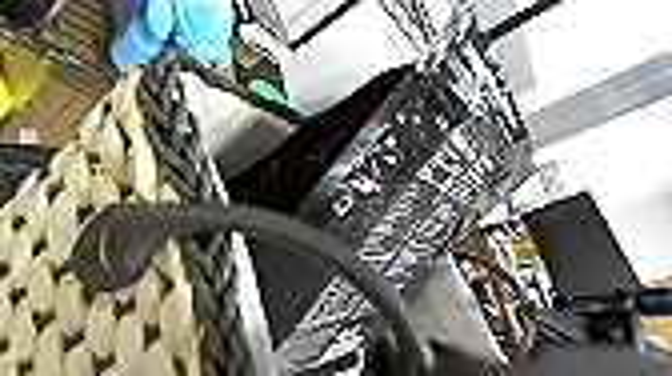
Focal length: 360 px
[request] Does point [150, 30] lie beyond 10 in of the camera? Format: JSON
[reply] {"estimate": true}
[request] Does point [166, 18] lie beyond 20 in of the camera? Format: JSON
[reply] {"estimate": true}
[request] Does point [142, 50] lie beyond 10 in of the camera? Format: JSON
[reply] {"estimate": true}
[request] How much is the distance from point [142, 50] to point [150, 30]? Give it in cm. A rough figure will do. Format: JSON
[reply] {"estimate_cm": 4}
